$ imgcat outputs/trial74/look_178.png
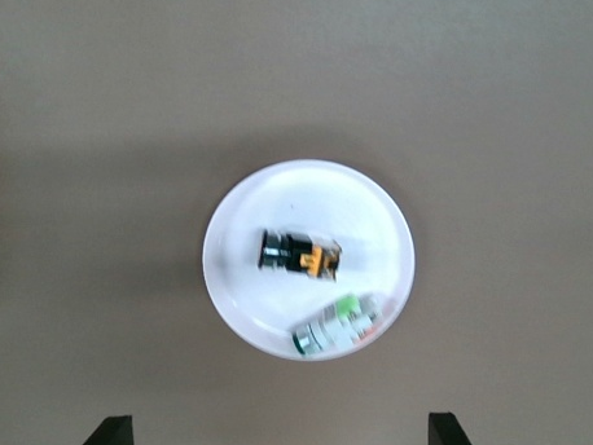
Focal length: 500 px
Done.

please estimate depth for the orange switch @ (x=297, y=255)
around 0.415 m
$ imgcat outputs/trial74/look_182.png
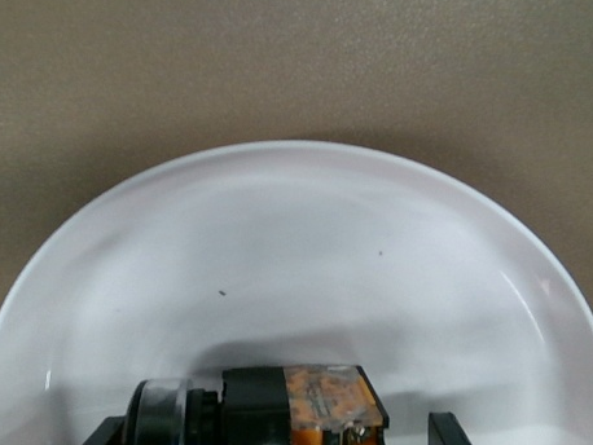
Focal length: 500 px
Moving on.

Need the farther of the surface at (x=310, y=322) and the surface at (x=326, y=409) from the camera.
the surface at (x=310, y=322)
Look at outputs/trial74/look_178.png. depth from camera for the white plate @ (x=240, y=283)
around 0.459 m
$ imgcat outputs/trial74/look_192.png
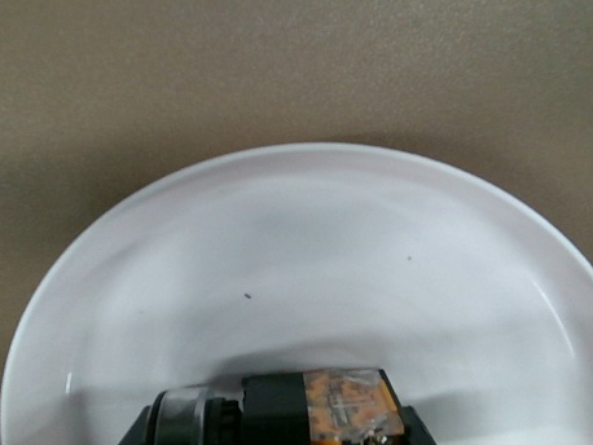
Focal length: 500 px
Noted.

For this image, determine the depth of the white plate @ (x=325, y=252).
around 0.144 m
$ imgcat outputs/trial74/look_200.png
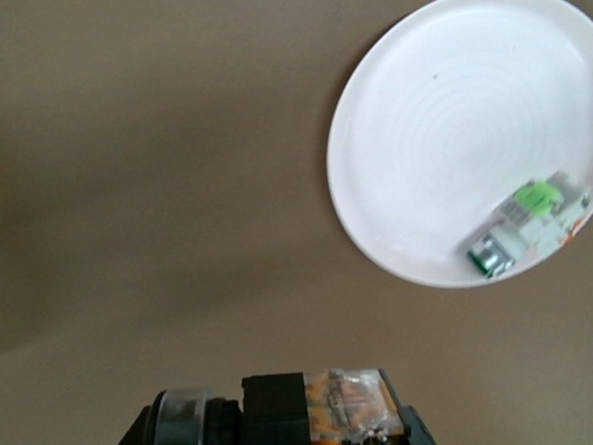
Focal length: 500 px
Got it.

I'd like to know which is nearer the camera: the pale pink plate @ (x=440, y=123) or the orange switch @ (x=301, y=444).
the orange switch
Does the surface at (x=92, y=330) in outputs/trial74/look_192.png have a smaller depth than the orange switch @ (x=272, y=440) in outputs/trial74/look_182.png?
no
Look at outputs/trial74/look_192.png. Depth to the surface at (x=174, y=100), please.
around 0.139 m
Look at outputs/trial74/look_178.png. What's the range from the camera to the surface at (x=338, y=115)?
around 0.420 m
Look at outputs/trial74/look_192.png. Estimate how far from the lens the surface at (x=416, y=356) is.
around 0.151 m
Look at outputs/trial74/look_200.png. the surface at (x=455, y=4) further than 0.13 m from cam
yes
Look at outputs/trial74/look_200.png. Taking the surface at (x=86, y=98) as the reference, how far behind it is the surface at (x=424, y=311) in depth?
around 0.069 m
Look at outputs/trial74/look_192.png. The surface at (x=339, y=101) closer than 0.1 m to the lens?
no
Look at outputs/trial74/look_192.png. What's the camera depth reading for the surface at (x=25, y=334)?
around 0.137 m
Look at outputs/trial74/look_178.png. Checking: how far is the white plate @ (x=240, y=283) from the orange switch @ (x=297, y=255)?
around 0.074 m
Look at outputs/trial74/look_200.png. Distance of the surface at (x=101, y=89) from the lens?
around 0.297 m
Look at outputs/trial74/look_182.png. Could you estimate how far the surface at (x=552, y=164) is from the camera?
around 0.140 m
